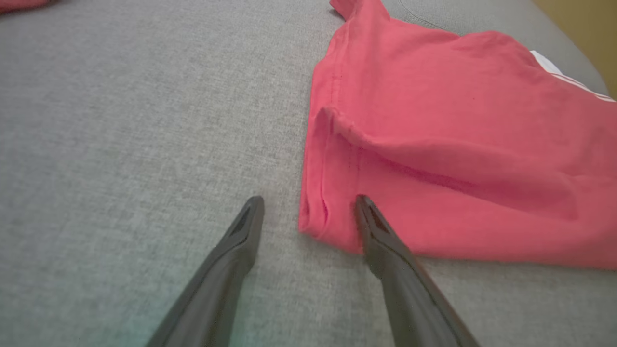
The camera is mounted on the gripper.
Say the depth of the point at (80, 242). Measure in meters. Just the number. 0.082
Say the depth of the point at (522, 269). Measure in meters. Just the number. 0.115
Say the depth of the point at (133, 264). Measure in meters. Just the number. 0.083
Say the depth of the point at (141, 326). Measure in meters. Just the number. 0.076
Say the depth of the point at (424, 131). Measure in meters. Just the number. 0.141
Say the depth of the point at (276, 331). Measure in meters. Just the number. 0.083
